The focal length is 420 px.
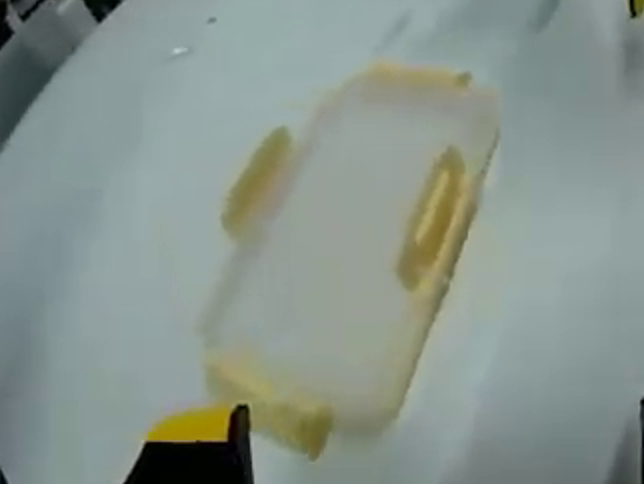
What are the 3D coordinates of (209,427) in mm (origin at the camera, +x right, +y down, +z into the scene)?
(-32, 47, 100)

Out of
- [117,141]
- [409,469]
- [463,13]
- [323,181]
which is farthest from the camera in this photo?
[117,141]

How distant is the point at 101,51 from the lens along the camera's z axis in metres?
0.643

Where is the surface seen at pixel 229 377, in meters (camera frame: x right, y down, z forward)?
(-0.047, 0.063, 0.194)

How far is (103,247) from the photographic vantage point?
30.0 cm

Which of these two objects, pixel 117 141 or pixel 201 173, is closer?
pixel 201 173

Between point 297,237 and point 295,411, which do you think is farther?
point 297,237

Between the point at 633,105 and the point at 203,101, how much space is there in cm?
31.5

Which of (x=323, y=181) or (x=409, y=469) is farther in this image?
(x=323, y=181)

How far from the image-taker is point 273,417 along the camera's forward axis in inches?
6.87

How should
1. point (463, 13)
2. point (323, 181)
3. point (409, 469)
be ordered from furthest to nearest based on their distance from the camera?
point (463, 13), point (323, 181), point (409, 469)

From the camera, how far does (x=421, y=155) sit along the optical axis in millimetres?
205

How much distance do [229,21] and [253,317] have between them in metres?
0.351

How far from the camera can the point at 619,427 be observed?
112 mm

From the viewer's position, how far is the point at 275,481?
16.1cm

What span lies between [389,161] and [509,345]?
111 millimetres

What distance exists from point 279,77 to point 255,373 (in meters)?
0.213

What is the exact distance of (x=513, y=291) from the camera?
154mm

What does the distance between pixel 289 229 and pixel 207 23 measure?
35.5 cm

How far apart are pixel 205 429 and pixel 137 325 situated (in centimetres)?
16.6

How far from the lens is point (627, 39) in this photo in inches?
7.34

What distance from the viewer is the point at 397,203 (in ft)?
0.651

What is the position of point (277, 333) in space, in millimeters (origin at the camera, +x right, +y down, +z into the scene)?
(-22, 41, 194)
